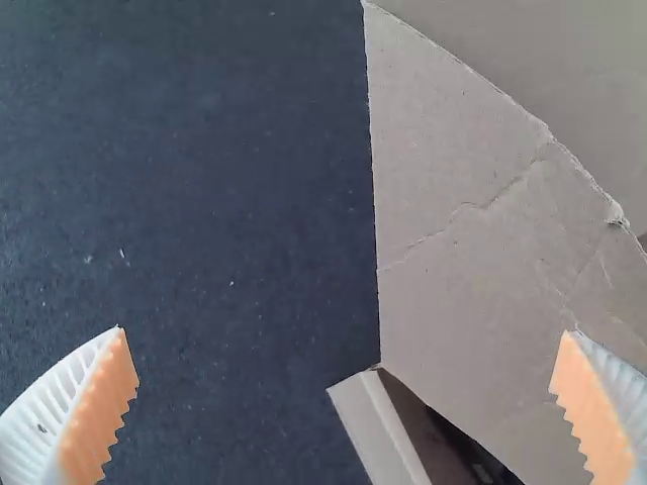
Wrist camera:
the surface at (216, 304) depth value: 0.273 metres.
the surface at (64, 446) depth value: 0.085 metres.
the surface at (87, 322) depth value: 0.256 metres.
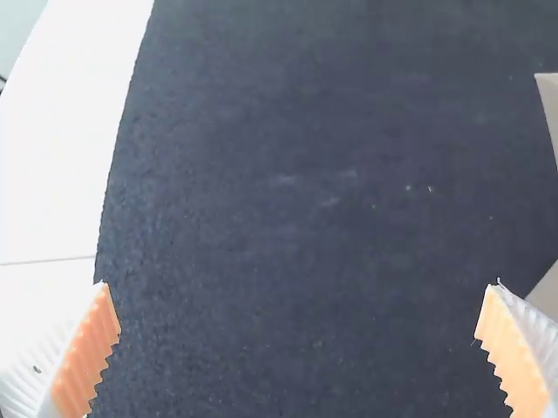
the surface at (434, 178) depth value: 0.417 metres.
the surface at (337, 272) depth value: 0.382 metres.
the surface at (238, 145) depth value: 0.455 metres.
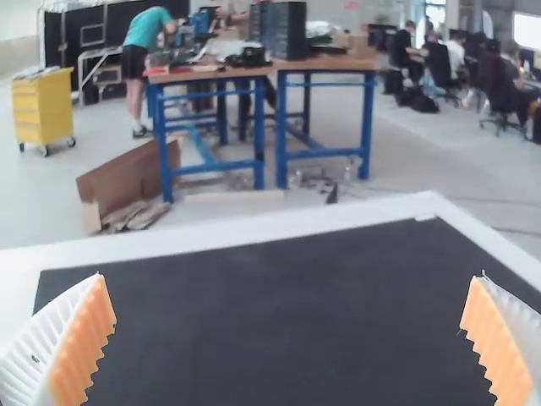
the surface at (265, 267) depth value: 0.957 metres.
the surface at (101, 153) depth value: 4.407 metres.
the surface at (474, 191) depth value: 3.624 metres.
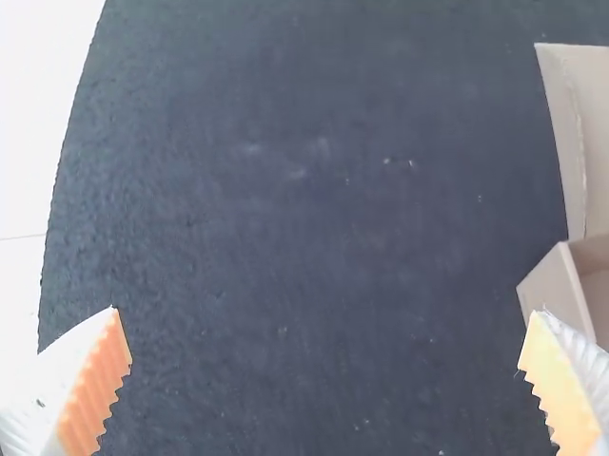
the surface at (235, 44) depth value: 0.473 metres.
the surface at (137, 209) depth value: 0.394 metres.
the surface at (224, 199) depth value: 0.399 metres.
